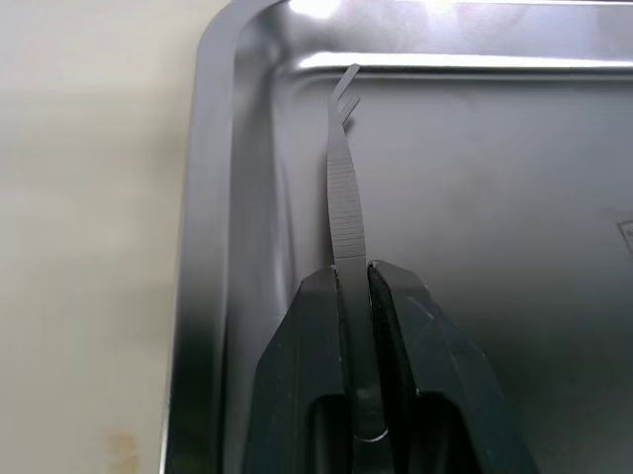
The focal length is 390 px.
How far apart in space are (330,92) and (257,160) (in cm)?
4.5

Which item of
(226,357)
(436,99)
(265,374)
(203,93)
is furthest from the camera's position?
(436,99)

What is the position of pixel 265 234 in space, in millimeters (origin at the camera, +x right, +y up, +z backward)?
(-14, 1, -108)

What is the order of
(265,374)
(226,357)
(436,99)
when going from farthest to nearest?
(436,99), (226,357), (265,374)

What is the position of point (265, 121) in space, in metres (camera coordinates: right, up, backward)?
(-0.017, 0.038, -0.128)

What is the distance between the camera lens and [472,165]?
0.426ft

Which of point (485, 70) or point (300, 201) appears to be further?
point (485, 70)

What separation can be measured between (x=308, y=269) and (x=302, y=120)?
0.055 meters

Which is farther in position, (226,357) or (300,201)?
(300,201)

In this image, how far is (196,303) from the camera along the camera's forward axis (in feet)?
0.276

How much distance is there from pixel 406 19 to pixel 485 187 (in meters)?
0.075

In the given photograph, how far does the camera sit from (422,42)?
15.1 centimetres

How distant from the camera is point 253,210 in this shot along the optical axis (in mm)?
107

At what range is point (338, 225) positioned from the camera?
96 mm

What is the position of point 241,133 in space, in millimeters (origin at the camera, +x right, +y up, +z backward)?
(-22, 30, -114)

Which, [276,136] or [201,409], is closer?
[201,409]

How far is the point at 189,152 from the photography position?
10.2cm

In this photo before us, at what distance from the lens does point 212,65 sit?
11.8cm

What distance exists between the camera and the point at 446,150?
13.2cm

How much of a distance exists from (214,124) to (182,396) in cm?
7.0

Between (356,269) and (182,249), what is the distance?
40mm

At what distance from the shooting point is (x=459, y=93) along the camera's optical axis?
0.147m
